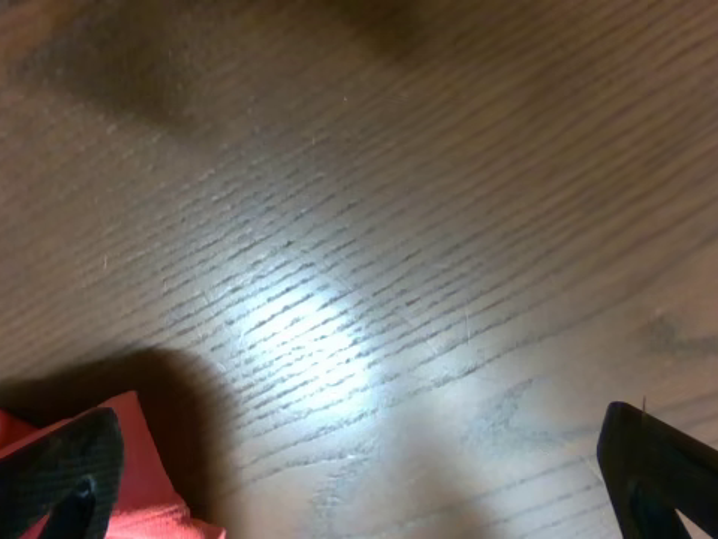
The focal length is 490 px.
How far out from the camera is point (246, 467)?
0.203 meters

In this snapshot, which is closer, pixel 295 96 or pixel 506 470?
pixel 295 96

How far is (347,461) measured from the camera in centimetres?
20.6

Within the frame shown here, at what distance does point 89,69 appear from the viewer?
13.8 cm

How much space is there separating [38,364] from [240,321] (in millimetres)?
76

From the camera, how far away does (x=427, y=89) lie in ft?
0.487

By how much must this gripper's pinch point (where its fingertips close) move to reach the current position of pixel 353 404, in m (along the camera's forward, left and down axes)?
(0.100, 0.001, 0.020)

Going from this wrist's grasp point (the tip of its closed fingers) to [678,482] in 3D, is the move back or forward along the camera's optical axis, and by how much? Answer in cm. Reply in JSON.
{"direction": "back", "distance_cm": 2.5}

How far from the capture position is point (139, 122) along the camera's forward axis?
14.5 cm

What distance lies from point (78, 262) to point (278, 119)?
8.3cm

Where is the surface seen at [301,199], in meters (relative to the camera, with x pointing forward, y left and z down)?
(0.159, 0.019, -0.023)

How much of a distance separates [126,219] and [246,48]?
6.6 centimetres

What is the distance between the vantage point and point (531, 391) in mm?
200

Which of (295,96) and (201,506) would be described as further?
(201,506)

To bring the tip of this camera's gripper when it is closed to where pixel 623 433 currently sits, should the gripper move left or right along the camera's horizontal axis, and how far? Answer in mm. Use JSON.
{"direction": "right", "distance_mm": 48}

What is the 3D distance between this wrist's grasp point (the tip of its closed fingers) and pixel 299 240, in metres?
0.085

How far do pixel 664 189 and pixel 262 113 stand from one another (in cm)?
13.9

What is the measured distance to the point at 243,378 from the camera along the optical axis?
185 mm

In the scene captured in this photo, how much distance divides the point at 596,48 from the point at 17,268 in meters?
0.199

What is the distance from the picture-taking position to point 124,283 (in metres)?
0.165

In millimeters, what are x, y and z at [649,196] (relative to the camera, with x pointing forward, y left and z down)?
(170, -102, -25)

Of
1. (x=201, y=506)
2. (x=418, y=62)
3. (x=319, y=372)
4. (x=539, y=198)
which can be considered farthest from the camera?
(x=201, y=506)

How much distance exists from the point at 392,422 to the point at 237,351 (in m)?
0.070

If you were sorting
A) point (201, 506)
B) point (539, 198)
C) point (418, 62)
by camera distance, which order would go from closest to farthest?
point (418, 62), point (539, 198), point (201, 506)

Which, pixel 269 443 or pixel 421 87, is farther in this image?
pixel 269 443

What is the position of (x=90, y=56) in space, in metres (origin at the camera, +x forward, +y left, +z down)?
(0.137, 0.077, -0.061)

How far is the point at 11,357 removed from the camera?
17.3 cm
